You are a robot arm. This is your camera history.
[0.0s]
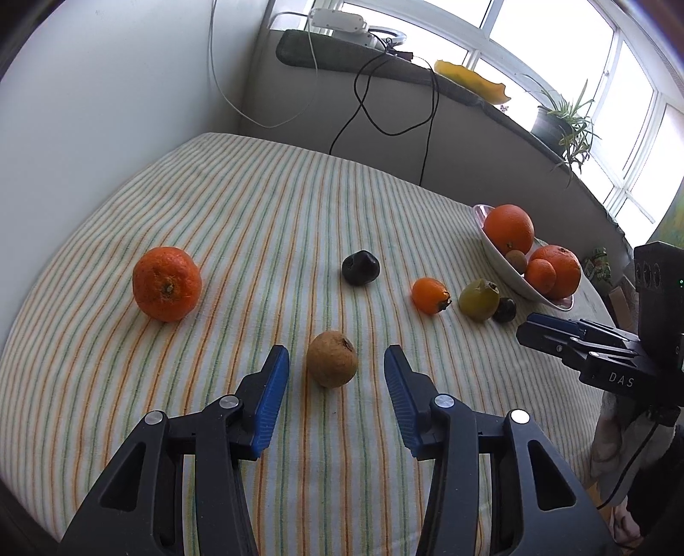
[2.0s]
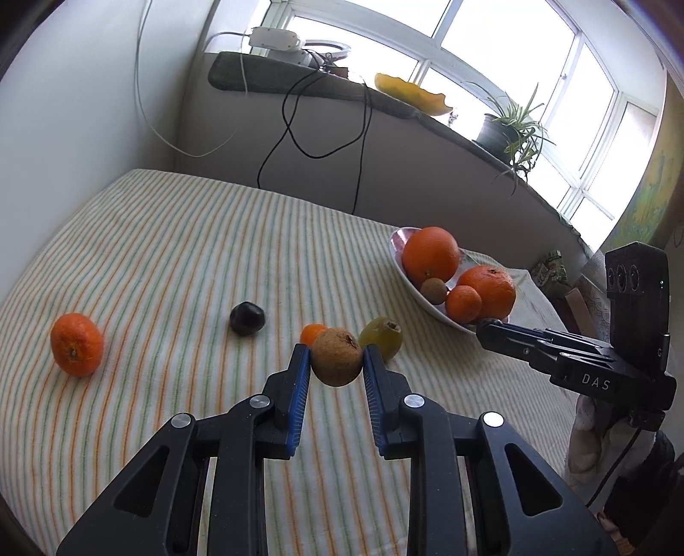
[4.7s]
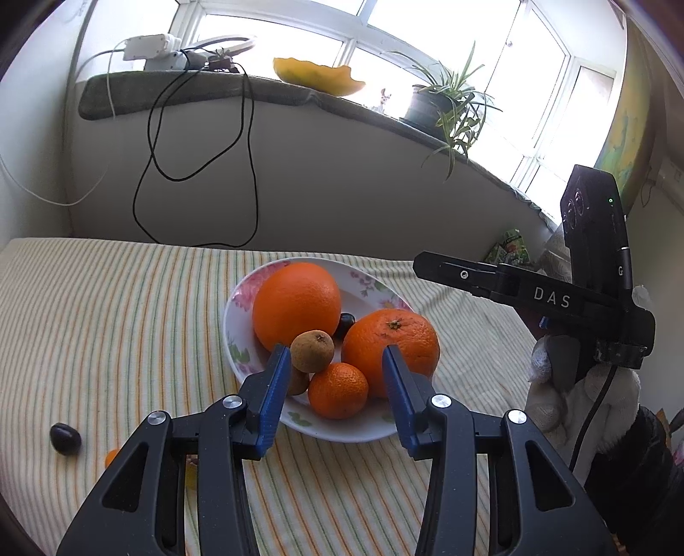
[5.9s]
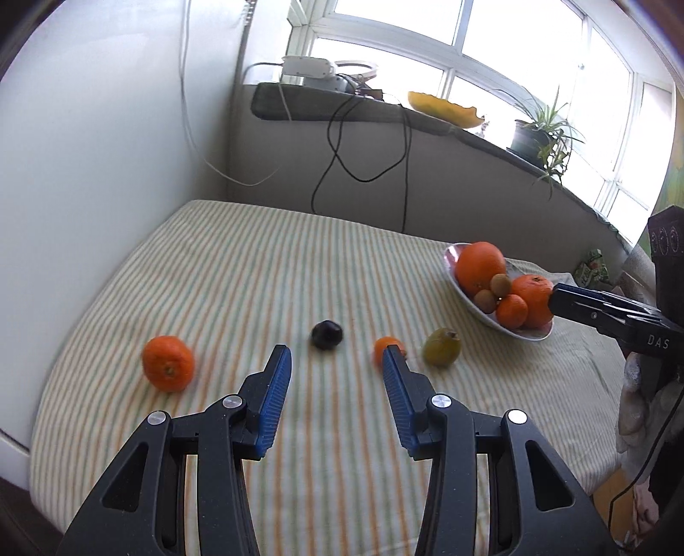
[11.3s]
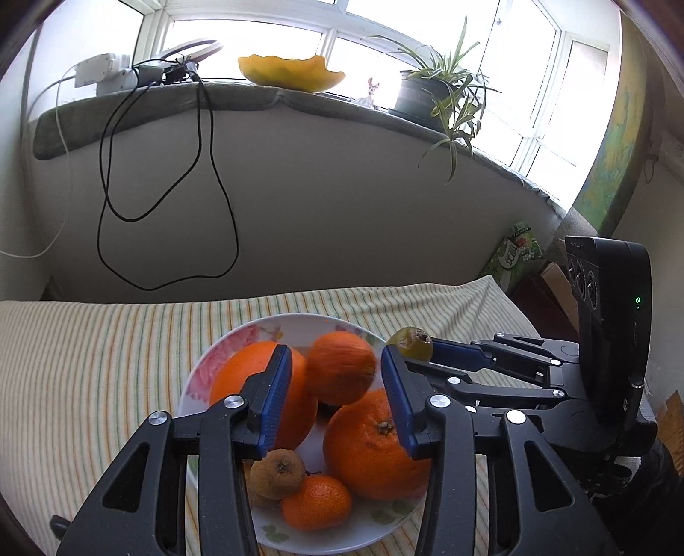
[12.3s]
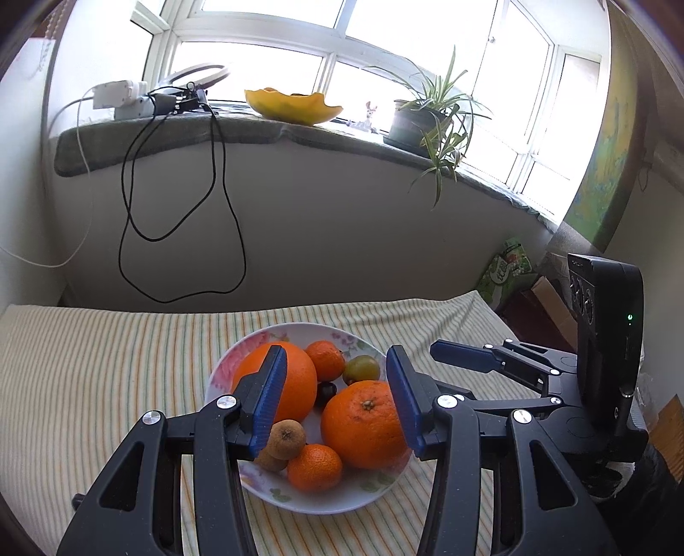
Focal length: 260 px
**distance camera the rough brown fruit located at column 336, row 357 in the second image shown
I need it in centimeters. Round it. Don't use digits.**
eleven centimetres

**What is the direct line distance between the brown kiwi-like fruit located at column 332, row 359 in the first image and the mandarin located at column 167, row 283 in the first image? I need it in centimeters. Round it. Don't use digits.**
nine centimetres

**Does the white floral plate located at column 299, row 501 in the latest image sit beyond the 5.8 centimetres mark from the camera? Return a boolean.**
true

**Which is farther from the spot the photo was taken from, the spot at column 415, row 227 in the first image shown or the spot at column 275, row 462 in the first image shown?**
the spot at column 415, row 227 in the first image shown

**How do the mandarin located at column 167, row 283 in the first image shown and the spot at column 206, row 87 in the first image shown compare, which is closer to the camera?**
the mandarin located at column 167, row 283 in the first image shown

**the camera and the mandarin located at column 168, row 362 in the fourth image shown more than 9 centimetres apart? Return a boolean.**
true

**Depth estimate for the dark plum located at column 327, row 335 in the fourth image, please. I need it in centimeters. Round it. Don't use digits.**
twenty centimetres

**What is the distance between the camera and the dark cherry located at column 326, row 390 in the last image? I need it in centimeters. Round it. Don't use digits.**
twenty-two centimetres

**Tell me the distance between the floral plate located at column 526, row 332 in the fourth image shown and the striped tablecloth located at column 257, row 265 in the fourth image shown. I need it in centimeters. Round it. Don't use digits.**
thirty-one centimetres

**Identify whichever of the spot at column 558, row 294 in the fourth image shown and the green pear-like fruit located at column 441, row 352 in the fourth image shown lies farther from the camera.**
the green pear-like fruit located at column 441, row 352 in the fourth image shown

